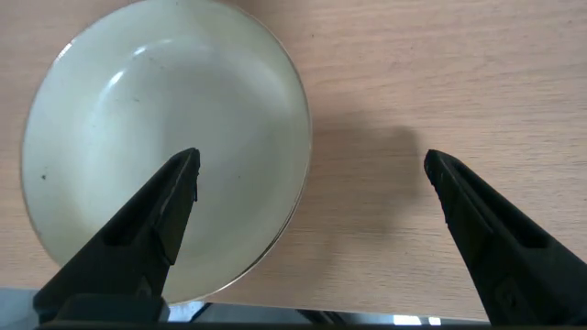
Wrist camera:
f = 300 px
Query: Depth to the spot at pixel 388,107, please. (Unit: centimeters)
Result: 15.9cm
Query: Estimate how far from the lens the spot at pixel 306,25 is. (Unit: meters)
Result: 0.174m
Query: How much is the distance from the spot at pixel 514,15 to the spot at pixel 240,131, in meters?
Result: 0.158m
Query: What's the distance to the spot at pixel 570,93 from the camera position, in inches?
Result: 5.8in
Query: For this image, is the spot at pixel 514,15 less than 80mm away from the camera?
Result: nope
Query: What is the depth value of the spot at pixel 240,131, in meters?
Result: 0.169m
